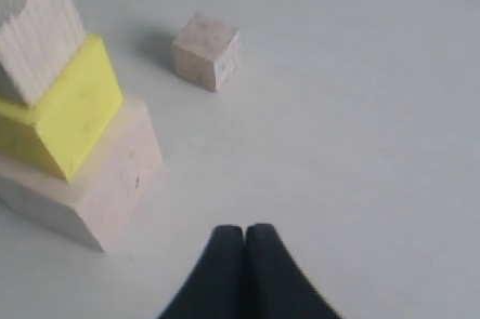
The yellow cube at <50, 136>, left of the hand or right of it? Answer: left
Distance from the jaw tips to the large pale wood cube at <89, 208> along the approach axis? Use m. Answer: around 0.181 m
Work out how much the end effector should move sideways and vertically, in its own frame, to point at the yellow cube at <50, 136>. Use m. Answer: left 0.097 m; down 0.033 m
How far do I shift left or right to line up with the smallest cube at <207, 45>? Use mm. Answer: left 22 mm
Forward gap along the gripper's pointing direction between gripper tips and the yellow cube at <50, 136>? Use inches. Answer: around 6.2 in
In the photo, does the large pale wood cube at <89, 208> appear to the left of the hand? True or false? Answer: true
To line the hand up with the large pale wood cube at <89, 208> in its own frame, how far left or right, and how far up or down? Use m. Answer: left 0.088 m; down 0.089 m
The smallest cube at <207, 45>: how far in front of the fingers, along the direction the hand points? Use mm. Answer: around 306 mm
